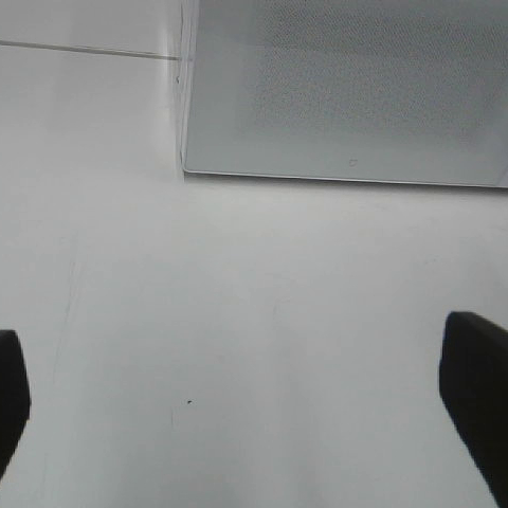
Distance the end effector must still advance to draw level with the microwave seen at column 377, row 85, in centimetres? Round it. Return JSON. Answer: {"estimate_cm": 31}
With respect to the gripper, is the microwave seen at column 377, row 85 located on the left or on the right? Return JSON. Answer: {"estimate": "right"}
